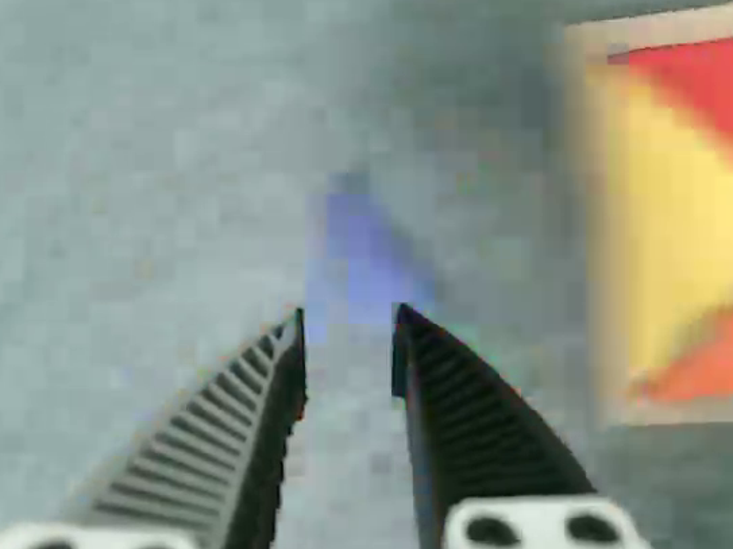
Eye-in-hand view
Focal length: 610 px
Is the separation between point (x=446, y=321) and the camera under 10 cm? no
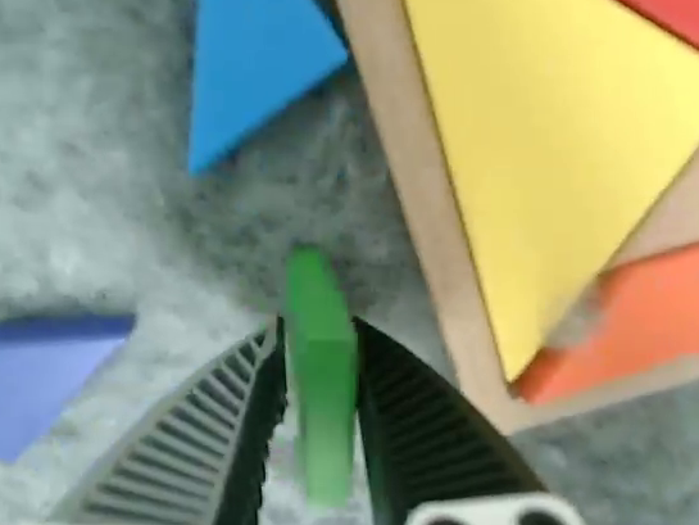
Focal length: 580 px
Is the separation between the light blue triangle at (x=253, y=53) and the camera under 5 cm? no
